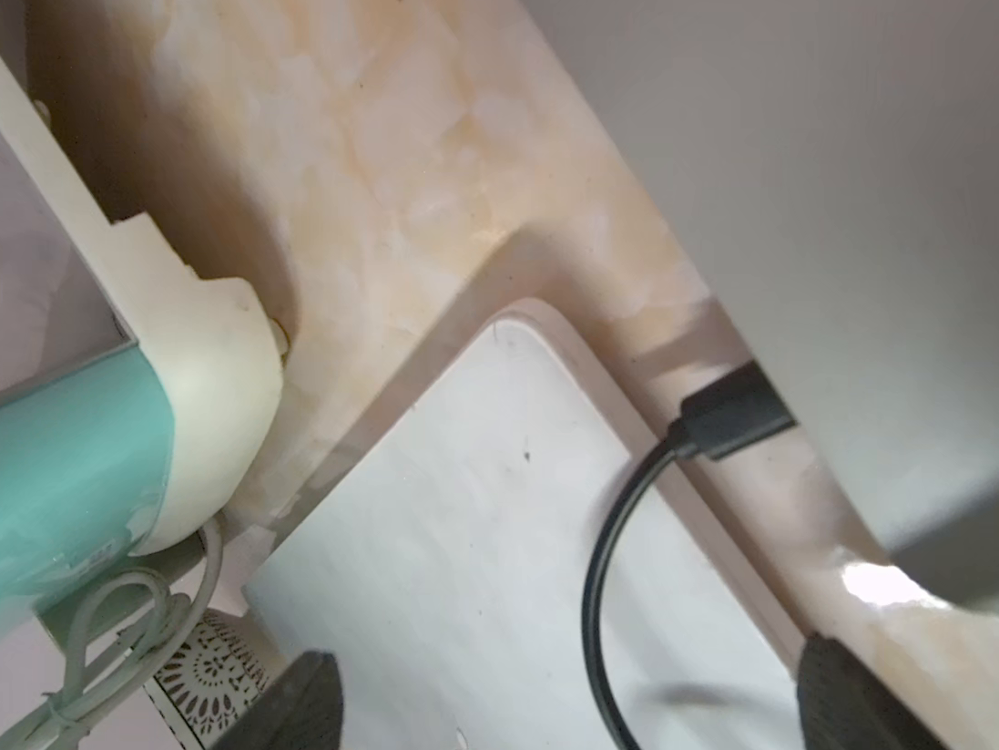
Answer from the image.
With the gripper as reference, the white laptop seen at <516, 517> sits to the left.
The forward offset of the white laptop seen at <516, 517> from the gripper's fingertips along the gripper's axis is 0.04 m.
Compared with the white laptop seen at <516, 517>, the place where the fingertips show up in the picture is lower.
